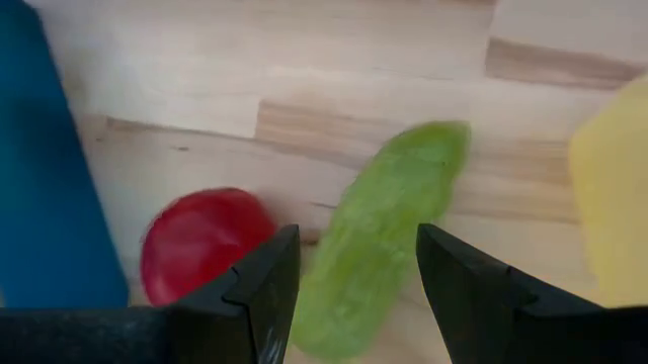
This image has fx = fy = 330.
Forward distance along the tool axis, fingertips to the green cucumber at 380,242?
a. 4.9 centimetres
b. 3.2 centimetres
b. 3.2 centimetres
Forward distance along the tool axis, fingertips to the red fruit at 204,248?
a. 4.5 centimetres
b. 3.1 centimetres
b. 3.1 centimetres
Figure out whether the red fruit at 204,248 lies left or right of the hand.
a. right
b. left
b. left
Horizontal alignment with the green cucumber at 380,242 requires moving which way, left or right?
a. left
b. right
b. right
